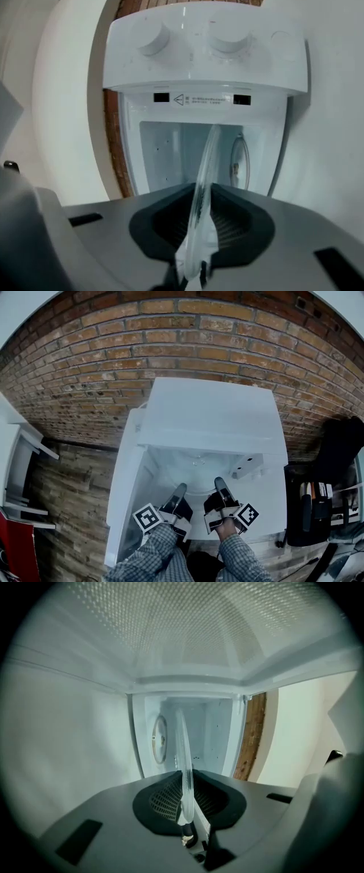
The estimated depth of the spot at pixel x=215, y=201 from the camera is 9 cm.
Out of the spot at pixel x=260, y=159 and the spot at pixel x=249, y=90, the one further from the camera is the spot at pixel x=260, y=159.
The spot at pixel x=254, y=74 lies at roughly 8 cm from the camera.
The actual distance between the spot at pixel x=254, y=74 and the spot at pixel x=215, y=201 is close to 13 cm.
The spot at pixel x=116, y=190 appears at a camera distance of 67 cm.
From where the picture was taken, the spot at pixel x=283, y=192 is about 13 cm away.
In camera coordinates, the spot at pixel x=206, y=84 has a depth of 11 cm.
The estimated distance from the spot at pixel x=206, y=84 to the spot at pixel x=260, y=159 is 14 cm.
